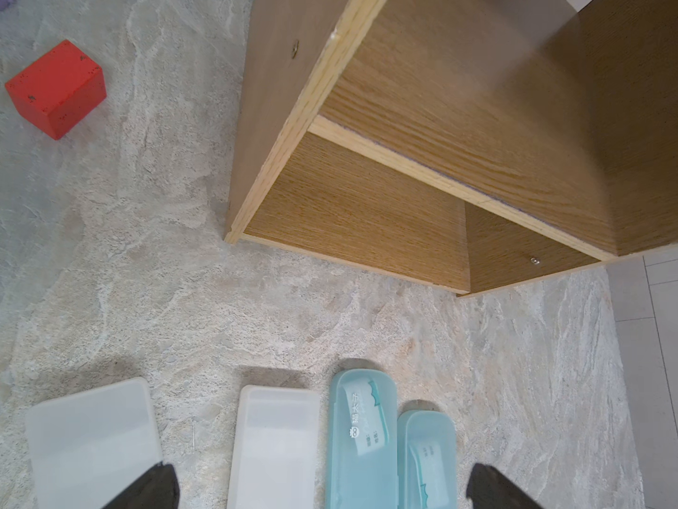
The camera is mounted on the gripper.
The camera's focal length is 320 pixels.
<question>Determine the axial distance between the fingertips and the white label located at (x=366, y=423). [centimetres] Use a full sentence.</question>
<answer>The fingertips would come level with the white label located at (x=366, y=423) after a forward move of 16.0 cm.</answer>
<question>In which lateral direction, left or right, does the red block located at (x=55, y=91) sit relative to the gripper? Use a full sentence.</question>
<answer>Aligning the TCP with the red block located at (x=55, y=91) requires a shift to the left.</answer>
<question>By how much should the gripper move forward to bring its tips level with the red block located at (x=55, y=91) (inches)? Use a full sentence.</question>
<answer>The gripper's remaining advance to be level with the red block located at (x=55, y=91) is 7.8 in.</answer>
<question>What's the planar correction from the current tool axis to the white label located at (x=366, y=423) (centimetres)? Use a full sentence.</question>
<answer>To line the gripper up with the white label located at (x=366, y=423) in its own frame, it should move 4.1 cm right and 15.5 cm down.</answer>
